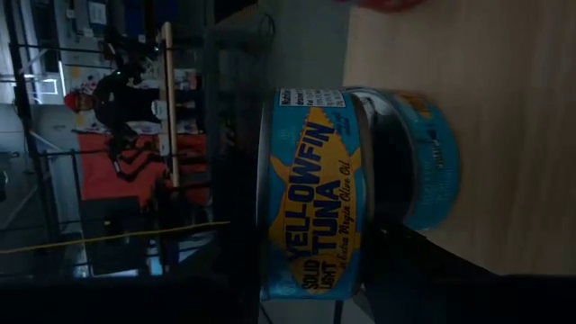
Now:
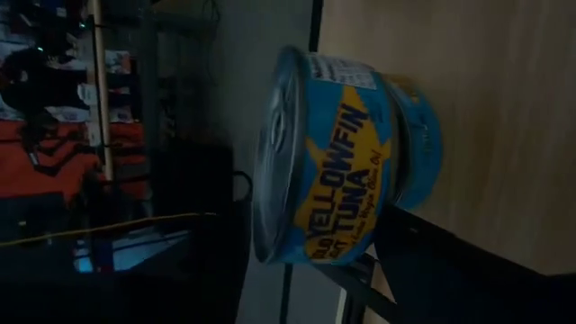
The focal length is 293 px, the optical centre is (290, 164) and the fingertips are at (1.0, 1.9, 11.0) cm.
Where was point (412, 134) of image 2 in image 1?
[417, 149]
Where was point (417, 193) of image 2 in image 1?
[431, 211]
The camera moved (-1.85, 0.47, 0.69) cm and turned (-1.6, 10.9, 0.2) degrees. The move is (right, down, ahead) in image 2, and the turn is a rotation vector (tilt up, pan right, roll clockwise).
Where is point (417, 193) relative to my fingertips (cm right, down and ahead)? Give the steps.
Match in image 1: (431, 211)
Lens distortion: small
Without the rotation = (431, 211) rotated by (1.6, -10.9, -0.2) degrees = (367, 199)
Parallax in x = 367 - 417 = -50 px
Pixels from centre = 367 - 290 = 77 px
Depth = (focal length * move right - pixels from centre * move ahead) / parallax = (293 * (-1.85) - 77 * 0.69) / (-50) = (-542.05 - 53.13) / (-50) = -595.18 / (-50) = 11.9 cm
Right of the camera = (x - centre x) * depth / focal length = (417 - 290) * 11.9 / 293 = 5.2 cm
Down from the camera = (y - centre y) * depth / focal length = (193 - 164) * 11.9 / 293 = 1.2 cm
From the fingertips = (right, down, depth) - fingertips = (5.2, 1.2, 11.9) - (1.0, 1.9, 11.0) = (4.2, -0.7, 0.9) cm
If I closed now, would that point be between the fingertips? maybe
